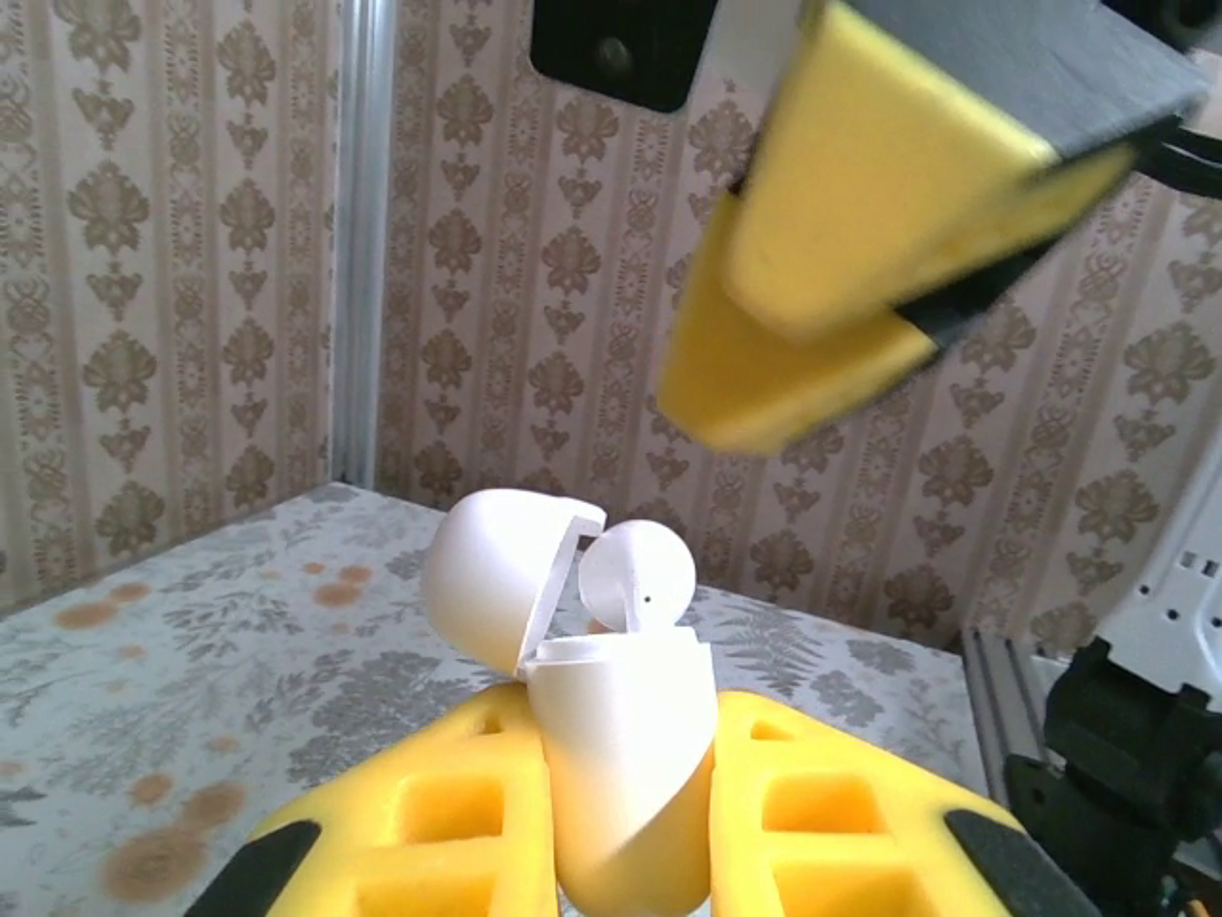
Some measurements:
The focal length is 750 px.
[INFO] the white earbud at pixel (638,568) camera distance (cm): 9.1
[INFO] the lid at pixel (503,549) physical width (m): 0.016
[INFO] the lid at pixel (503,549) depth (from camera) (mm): 79
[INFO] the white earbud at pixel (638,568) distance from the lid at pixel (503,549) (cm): 1.9
